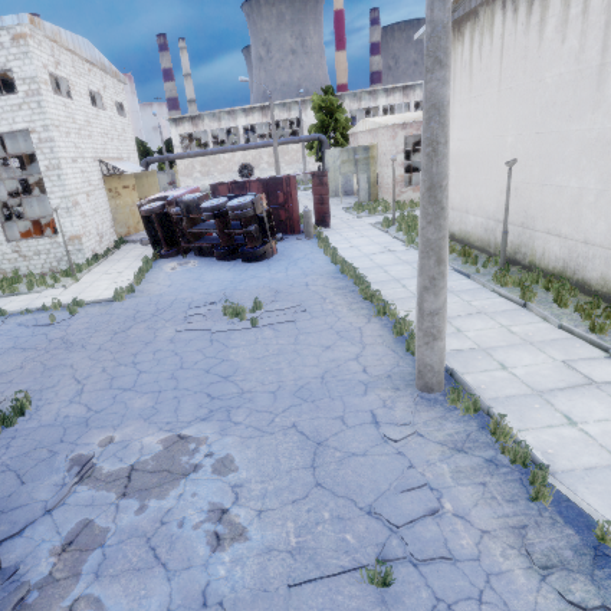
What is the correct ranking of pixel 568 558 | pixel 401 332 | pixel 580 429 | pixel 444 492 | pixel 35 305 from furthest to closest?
pixel 35 305 → pixel 401 332 → pixel 580 429 → pixel 444 492 → pixel 568 558

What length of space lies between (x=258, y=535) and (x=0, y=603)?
3100 mm

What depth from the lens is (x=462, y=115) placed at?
18.8 meters

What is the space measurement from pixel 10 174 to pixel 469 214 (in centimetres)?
6311

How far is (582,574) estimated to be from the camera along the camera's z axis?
4906 millimetres

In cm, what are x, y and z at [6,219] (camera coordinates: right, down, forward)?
(-1913, -547, 2795)

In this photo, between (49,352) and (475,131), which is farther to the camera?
(475,131)

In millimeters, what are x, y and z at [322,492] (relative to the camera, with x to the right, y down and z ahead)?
(222, 2621, 6263)

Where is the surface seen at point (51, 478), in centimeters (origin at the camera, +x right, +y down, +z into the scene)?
(-416, 282, 686)

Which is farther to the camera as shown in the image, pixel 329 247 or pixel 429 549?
pixel 329 247

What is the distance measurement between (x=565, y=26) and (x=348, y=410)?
37.3 ft

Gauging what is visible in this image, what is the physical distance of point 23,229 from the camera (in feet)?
83.7

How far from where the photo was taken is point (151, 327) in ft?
44.5

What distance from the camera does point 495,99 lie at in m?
16.5

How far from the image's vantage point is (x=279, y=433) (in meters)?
7.71

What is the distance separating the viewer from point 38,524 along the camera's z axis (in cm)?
589

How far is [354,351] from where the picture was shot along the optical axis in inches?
421

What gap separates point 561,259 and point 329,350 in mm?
7400

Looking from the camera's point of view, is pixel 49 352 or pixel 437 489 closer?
pixel 437 489

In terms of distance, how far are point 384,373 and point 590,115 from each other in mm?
8266

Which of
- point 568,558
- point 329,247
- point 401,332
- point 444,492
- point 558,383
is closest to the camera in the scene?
point 568,558

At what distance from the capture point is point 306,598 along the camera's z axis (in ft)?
15.3

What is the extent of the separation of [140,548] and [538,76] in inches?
602
